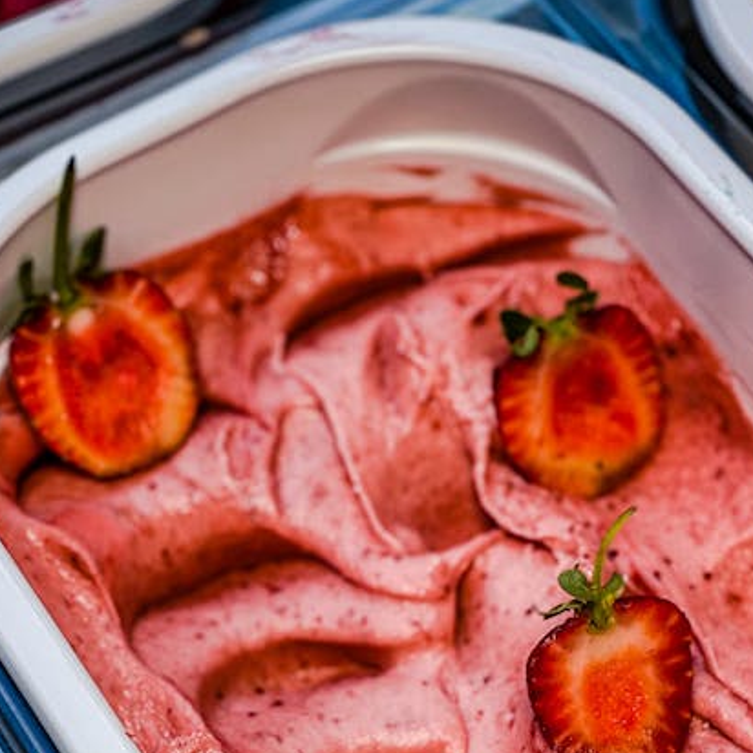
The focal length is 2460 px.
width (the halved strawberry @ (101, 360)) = 3.0 centimeters.
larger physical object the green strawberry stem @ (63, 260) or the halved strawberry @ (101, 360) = The halved strawberry.
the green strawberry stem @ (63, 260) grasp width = 1.2 centimeters.
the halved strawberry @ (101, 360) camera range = 39.5 centimeters.
